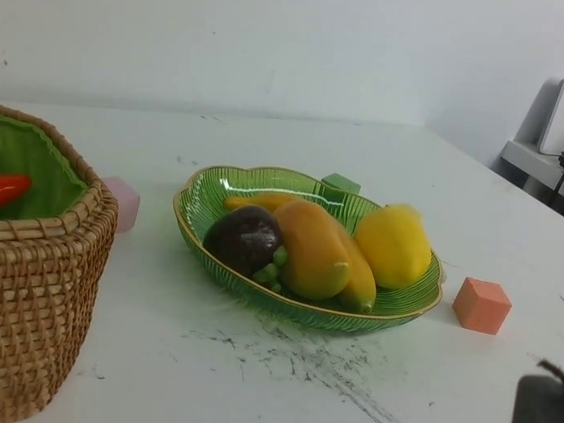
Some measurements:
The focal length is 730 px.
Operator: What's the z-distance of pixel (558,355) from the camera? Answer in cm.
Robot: The depth is 67.0 cm.
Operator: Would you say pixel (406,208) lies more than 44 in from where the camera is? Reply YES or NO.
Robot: NO
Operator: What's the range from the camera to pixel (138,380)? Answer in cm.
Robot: Around 45.9 cm.
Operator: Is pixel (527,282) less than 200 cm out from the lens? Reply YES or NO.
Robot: YES
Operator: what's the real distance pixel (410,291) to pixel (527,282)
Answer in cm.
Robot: The distance is about 21.8 cm.
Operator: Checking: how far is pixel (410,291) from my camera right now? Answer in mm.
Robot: Somewhere near 639 mm.
